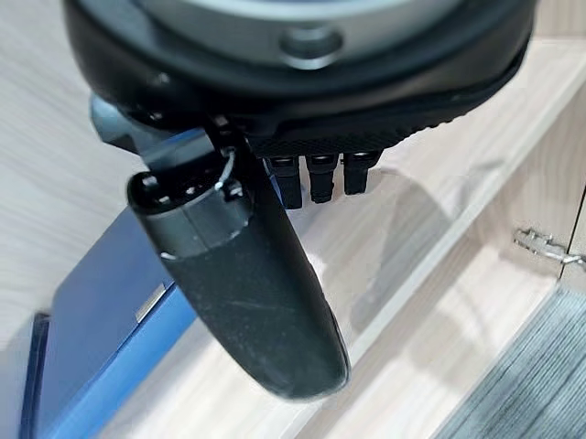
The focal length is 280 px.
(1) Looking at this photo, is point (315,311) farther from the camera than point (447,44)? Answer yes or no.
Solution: yes
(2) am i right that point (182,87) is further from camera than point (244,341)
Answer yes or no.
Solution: no
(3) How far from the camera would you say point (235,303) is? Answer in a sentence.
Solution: I'd estimate 6.4 centimetres.
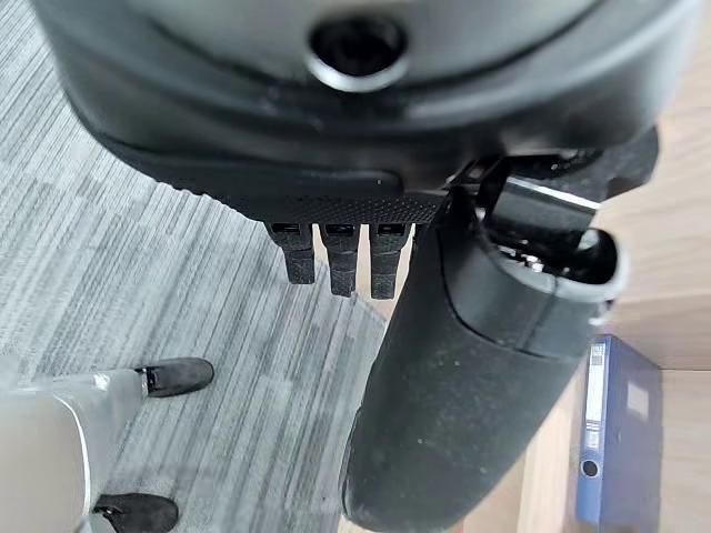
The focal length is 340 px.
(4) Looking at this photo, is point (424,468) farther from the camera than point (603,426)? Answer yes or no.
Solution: no
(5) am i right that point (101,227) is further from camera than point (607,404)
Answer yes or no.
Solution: yes
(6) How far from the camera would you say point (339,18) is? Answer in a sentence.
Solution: I'd estimate 4.0 centimetres.
